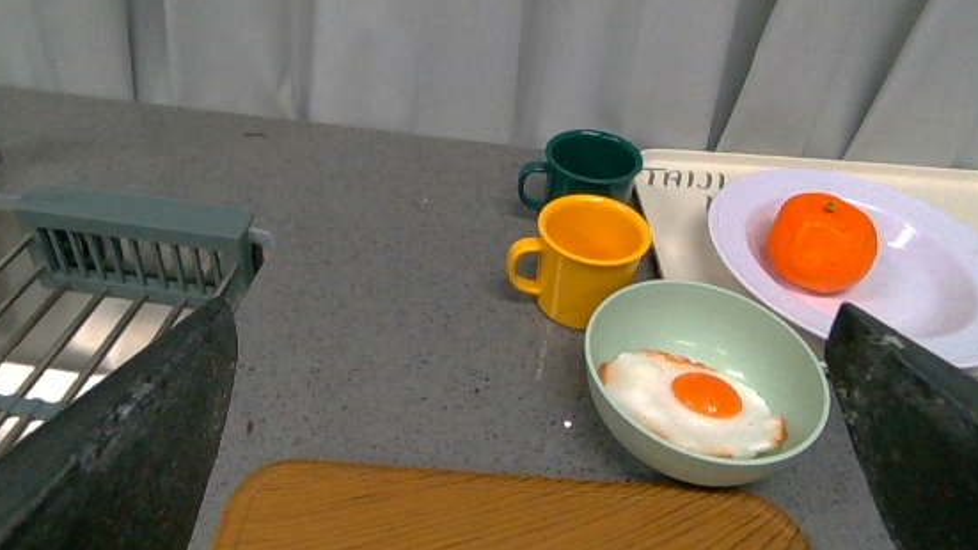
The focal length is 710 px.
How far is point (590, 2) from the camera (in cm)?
62.0
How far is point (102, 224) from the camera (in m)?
0.566
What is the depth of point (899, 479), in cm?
8.5
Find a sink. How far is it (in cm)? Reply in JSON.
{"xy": [0, 343], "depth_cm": 53.6}
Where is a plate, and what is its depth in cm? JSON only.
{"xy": [934, 291], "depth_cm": 54.1}
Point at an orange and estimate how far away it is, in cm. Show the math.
Pixel: (822, 242)
Edge pixels: (800, 287), (844, 200)
Size in pixels = sqrt((844 - 800)**2 + (287 - 200)**2) = 97 px
Actual size ~ 7.4 cm
Depth = focal length * actual size / size in pixels = 710 * 7.4 / 97 = 54.2 cm
